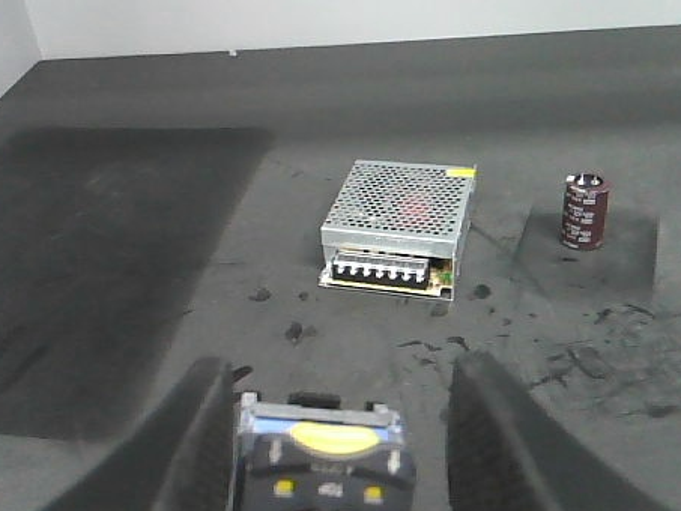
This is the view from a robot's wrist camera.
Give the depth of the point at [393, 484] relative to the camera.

Looks like 11.0 centimetres.

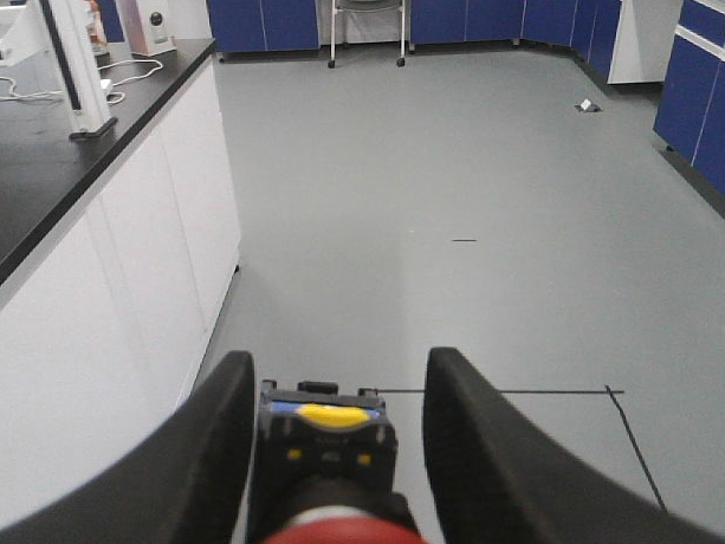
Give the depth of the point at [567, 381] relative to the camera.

Looks like 154.7 centimetres.

